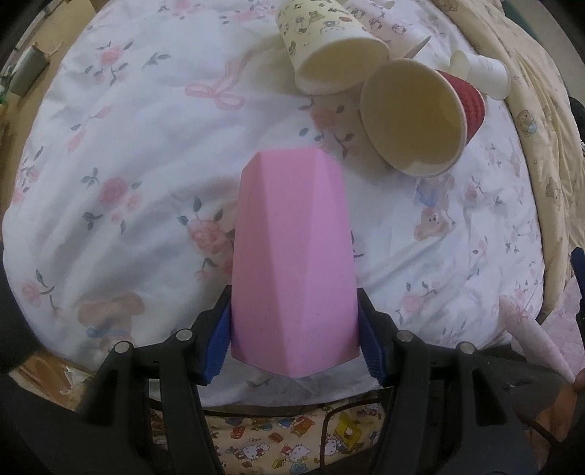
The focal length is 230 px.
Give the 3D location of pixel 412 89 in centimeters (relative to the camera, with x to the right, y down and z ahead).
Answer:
(7.5, -9.2, 10.6)

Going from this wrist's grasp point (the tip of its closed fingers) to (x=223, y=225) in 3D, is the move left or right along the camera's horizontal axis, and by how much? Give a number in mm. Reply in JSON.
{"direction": "left", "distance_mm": 42}

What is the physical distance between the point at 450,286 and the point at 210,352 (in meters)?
0.207

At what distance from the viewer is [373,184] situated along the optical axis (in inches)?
6.33

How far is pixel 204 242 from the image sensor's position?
125 mm

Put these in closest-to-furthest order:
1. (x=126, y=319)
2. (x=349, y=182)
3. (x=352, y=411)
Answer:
(x=126, y=319)
(x=349, y=182)
(x=352, y=411)

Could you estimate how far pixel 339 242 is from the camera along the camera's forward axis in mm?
95

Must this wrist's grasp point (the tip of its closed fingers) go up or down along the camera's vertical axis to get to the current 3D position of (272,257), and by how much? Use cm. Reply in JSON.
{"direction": "up", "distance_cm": 2.6}

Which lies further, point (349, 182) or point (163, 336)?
point (349, 182)

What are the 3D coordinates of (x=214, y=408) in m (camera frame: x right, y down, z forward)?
(-0.104, 0.228, 0.216)

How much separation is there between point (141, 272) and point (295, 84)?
166mm

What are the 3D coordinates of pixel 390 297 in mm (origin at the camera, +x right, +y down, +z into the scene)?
(74, 48, 156)

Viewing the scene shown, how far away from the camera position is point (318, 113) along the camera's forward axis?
15.1cm

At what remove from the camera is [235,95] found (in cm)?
13.1

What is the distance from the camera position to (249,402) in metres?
0.124

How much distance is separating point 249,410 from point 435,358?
26.3cm

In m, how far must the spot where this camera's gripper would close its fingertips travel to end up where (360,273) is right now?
0.053

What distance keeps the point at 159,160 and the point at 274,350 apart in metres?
0.124

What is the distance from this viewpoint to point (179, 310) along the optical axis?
117mm

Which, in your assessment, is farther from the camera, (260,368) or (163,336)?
(163,336)

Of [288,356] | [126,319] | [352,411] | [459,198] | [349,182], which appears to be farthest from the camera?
[352,411]

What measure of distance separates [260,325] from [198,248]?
0.064 metres

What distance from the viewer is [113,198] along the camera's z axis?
104mm

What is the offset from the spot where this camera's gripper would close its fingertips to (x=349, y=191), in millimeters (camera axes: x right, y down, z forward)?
(40, -66, 25)

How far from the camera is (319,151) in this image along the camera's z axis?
0.320 feet

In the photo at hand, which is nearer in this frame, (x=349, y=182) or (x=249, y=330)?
(x=249, y=330)

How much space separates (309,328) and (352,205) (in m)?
0.101
